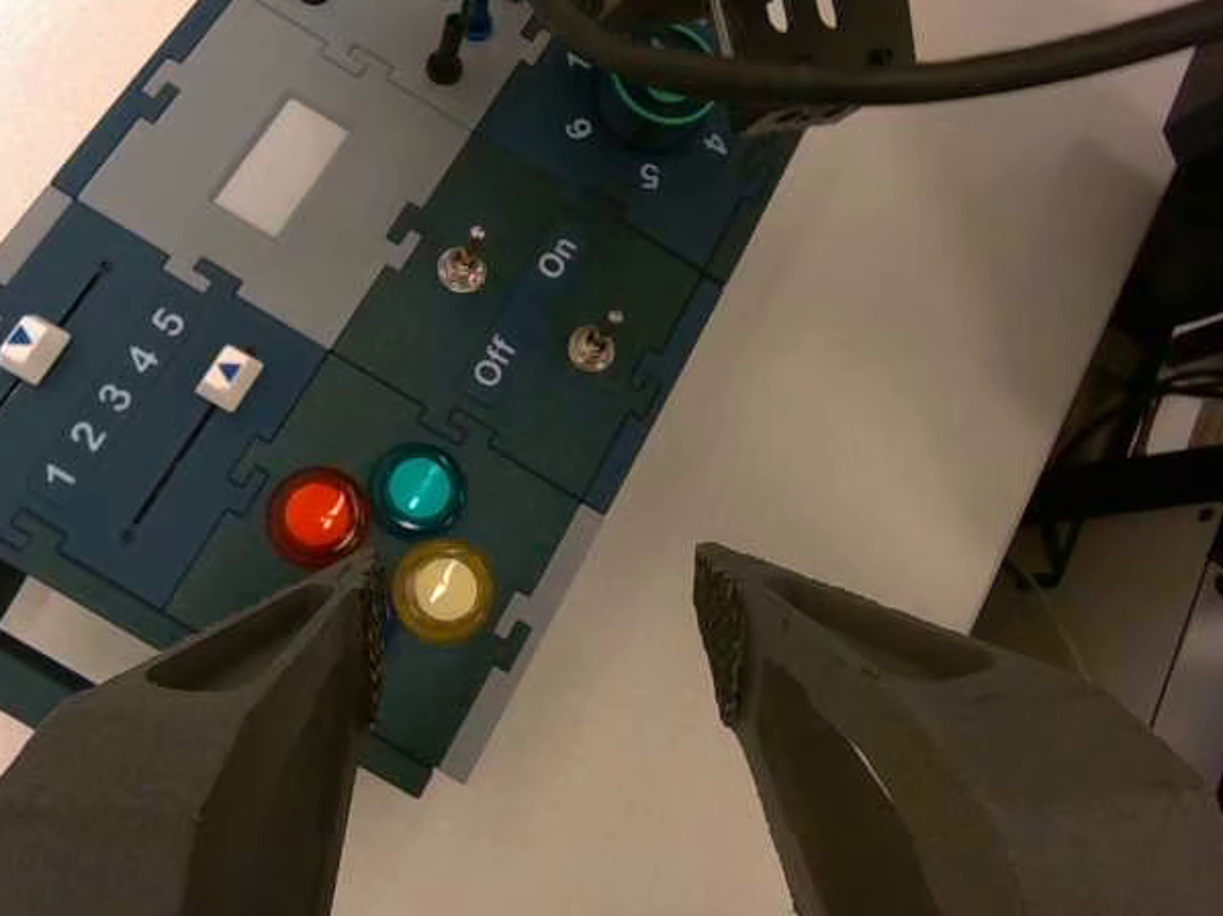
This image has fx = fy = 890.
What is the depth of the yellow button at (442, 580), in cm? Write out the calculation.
Real size ≈ 3.2 cm
Opposite edges: (442, 540), (442, 643)
Size in the image = 643 − 540 = 103 px
Distance from the camera = focal length × real size / size in the image = 890 × 3.2 / 103 = 27.7 cm
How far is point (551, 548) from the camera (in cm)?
29.6
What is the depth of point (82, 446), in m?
0.276
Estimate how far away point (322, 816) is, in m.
0.108
